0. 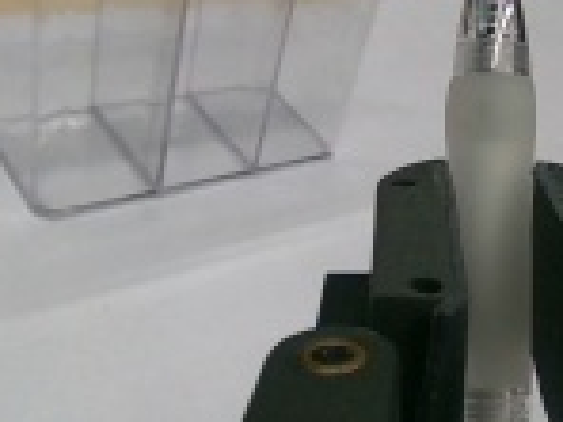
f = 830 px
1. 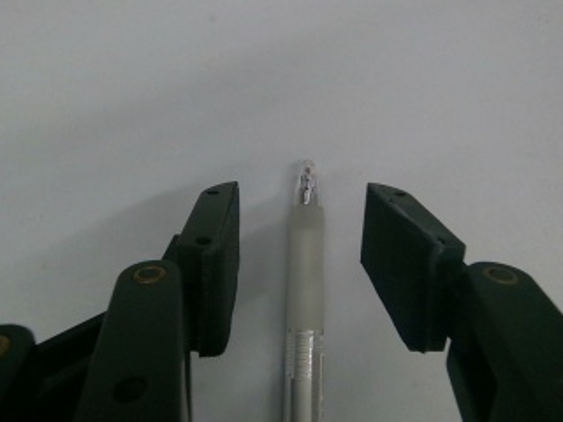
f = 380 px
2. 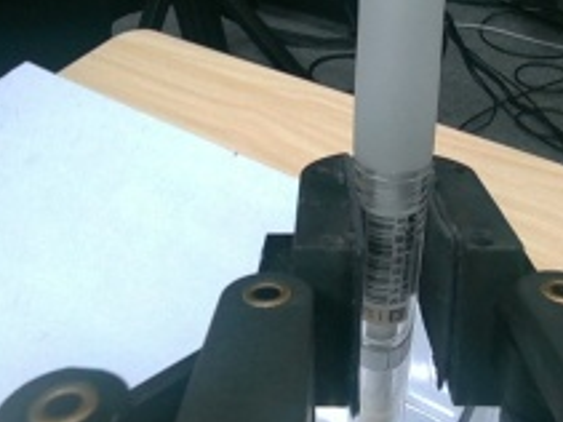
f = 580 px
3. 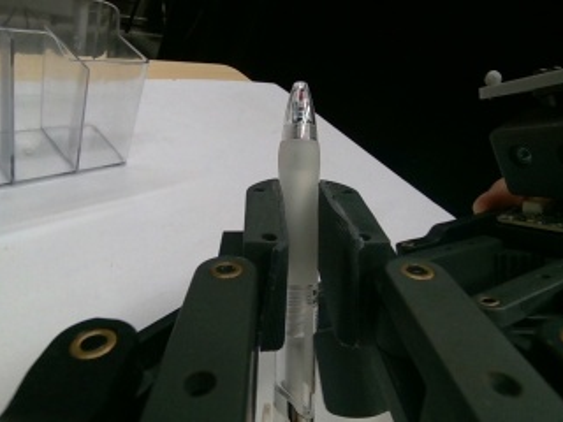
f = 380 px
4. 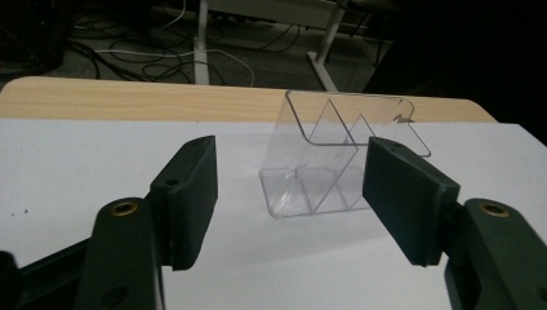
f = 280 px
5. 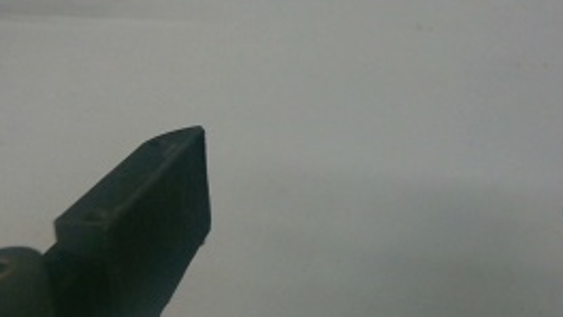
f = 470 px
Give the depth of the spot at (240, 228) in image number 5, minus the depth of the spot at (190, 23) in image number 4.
-1626 millimetres
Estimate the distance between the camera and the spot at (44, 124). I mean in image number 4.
269 millimetres
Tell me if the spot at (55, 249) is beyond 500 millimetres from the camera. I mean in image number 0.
Nope
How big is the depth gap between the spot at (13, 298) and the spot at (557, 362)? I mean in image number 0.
180 millimetres
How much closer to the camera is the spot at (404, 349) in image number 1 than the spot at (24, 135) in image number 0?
158 millimetres
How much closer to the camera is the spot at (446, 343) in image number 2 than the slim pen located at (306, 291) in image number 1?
43 millimetres
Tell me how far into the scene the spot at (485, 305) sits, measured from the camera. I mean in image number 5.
146 millimetres
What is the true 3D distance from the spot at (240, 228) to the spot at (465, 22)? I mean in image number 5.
147 millimetres
